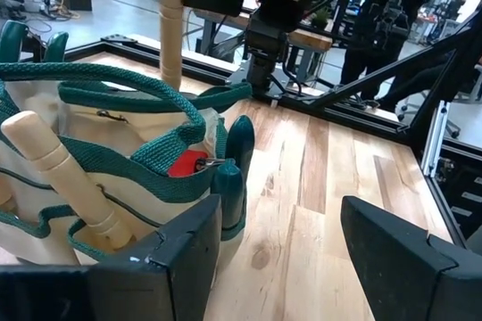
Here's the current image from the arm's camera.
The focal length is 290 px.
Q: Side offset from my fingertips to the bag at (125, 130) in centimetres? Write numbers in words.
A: nine centimetres left
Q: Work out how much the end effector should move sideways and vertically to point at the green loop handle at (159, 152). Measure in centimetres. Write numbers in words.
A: six centimetres left, one centimetre up
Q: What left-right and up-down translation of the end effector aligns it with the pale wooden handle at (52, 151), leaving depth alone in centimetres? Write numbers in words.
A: eleven centimetres left, one centimetre up
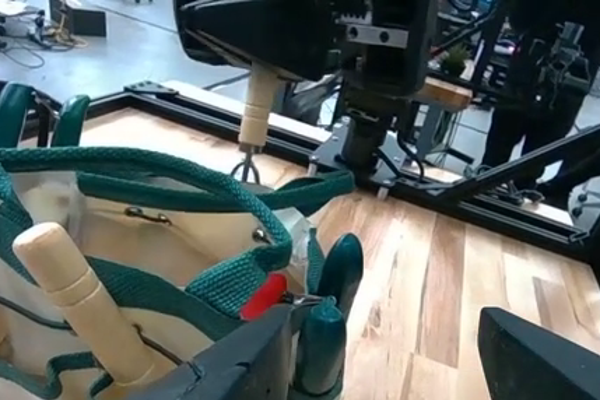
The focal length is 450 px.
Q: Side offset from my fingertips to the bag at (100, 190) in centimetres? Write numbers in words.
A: ten centimetres left
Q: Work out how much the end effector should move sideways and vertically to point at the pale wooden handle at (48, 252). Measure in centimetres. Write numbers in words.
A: ten centimetres left, one centimetre up
